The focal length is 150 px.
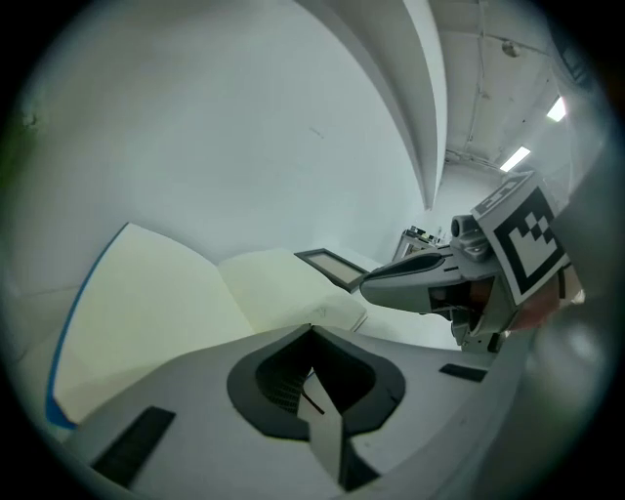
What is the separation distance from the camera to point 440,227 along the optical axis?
355.8 cm

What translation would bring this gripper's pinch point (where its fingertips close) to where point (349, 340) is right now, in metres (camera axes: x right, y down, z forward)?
(0.014, 0.001, -0.030)

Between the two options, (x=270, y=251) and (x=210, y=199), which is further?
(x=270, y=251)

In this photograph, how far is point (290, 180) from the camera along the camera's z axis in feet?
0.893

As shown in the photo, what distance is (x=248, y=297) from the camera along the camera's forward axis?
17.7 cm

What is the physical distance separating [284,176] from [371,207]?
0.454 metres

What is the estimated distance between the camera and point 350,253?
1.430ft

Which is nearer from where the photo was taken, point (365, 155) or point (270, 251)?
point (270, 251)

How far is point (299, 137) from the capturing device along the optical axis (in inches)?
9.51

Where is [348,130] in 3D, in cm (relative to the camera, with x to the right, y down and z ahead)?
(9.3, -31.3, 31.8)

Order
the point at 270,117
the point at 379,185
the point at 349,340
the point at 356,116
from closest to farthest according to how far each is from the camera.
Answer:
1. the point at 349,340
2. the point at 270,117
3. the point at 356,116
4. the point at 379,185

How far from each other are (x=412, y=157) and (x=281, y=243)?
1121 millimetres

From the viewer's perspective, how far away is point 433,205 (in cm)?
281.9

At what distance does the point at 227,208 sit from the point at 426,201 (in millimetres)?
3633

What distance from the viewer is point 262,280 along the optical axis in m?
0.206

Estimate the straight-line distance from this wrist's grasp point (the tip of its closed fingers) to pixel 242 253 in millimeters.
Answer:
210

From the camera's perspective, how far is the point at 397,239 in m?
1.375

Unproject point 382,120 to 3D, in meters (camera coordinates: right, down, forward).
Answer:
(0.253, -0.472, 0.404)

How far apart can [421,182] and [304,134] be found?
1785mm

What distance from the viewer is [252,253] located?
26.8cm

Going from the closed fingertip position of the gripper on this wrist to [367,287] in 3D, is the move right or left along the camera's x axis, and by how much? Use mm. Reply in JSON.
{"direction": "right", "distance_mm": 49}

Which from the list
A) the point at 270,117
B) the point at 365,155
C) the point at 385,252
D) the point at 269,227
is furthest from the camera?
the point at 385,252

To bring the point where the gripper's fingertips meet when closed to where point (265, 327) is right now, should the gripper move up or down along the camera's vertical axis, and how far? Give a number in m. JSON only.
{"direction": "down", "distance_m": 0.032}

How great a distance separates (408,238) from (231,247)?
171.1 centimetres

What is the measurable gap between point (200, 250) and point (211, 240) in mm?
23

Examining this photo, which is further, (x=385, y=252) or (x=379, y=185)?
(x=385, y=252)

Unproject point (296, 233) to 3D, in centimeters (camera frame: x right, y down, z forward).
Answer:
(-3.8, -3.8, 34.4)
